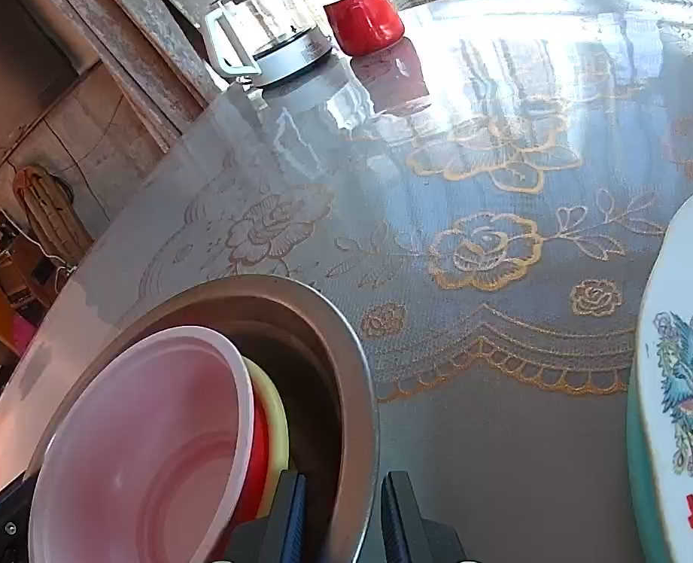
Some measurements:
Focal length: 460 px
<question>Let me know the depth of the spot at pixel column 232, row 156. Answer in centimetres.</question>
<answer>49.1 cm</answer>
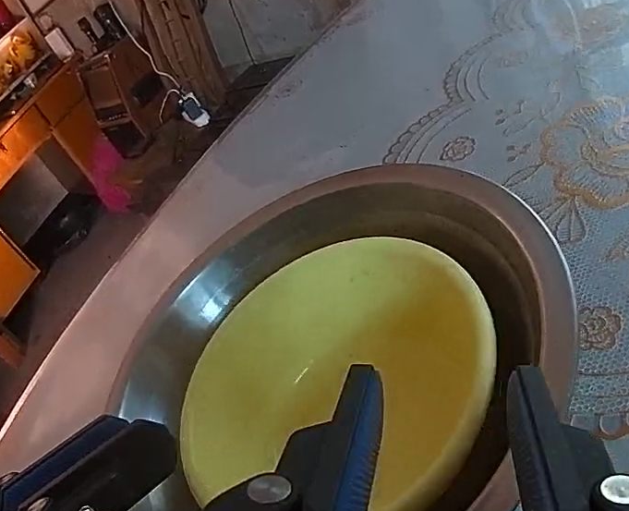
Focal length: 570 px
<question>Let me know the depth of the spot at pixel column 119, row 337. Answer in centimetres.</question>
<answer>35.3 cm</answer>
